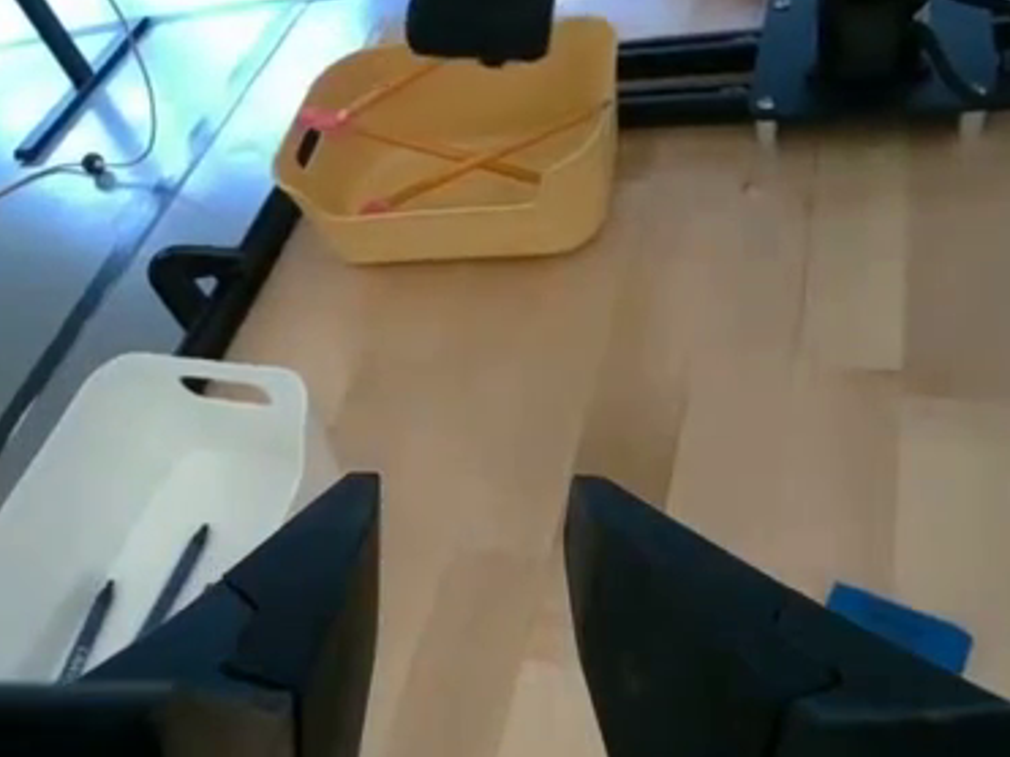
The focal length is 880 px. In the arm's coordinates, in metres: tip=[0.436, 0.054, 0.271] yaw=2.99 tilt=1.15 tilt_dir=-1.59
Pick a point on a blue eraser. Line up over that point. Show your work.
Blue eraser: pixel (948, 641)
Where the gripper would land: below the picture
Error right in the picture ≈ 0.126 m
Error up in the picture ≈ 0.095 m
Picture right, in the arm's axes = (cos(yaw), sin(yaw)) = (cos(2.99), sin(2.99)) = (-0.989, 0.151)
Picture up, in the arm's axes = (-sin(yaw), cos(yaw)) = (-0.151, -0.989)
Move = error right * picture right + error up * picture up = 0.126 * (-0.989, 0.151) + 0.095 * (-0.151, -0.989) = (-0.139, -0.075) m
Target = tip + move = (0.436, 0.054) + (-0.139, -0.075) = (0.297, -0.021) m
Length of the move = sqrt((-0.139)^2 + (-0.075)^2) = 0.158 m
Lined up already (within 0.02 m)? 0.158 >= 0.02, so no
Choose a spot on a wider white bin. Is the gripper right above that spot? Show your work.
Wider white bin: pixel (161, 458)
Where the gripper would land: below the picture
Error right in the picture ≈ -0.228 m
Error up in the picture ≈ 0.254 m
Picture right, in the arm's axes = (cos(yaw), sin(yaw)) = (cos(2.99), sin(2.99)) = (-0.989, 0.151)
Picture up, in the arm's axes = (-sin(yaw), cos(yaw)) = (-0.151, -0.989)
Move = error right * picture right + error up * picture up = -0.228 * (-0.989, 0.151) + 0.254 * (-0.151, -0.989) = (0.187, -0.286) m
Target = tip + move = (0.436, 0.054) + (0.187, -0.286) = (0.623, -0.232) m
Length of the move = sqrt(0.187^2 + (-0.286)^2) = 0.342 m
Lined up (within 0.02 m)? 0.342 >= 0.02, so no
